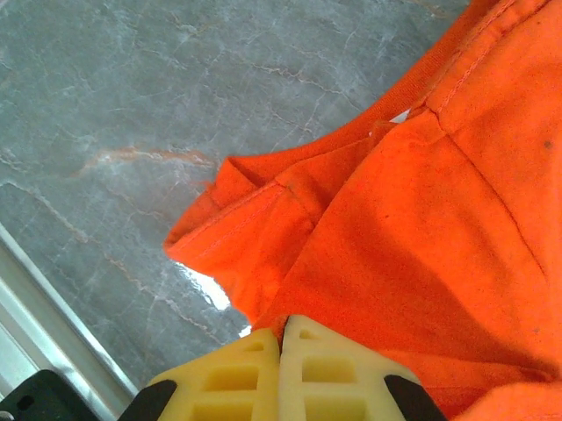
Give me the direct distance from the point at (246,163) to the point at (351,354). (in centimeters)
~12.7 centimetres
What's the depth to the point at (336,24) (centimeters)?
~17.3 centimetres
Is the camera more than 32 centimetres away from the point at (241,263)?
No
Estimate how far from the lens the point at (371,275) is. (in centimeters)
~15.4 centimetres
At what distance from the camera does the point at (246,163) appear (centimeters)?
~17.9 centimetres
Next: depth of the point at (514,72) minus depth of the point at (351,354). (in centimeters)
~7.7 centimetres
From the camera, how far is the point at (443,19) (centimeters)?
~16.7 centimetres
